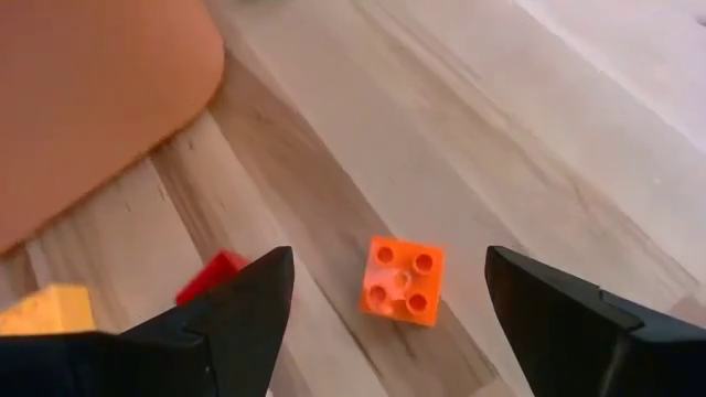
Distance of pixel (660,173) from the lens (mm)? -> 161 mm.
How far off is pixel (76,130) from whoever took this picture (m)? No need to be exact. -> 0.18 m.
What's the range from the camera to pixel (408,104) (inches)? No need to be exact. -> 8 in.
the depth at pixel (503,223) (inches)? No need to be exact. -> 7 in.
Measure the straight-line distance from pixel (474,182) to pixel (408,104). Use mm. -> 56 mm.
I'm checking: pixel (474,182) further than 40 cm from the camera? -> No.
